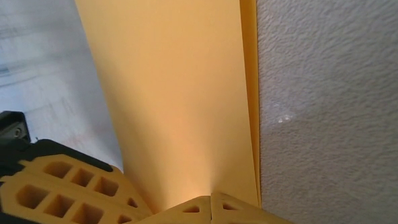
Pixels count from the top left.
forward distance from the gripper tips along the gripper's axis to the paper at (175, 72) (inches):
0.3
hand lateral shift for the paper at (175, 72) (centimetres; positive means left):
+1.2
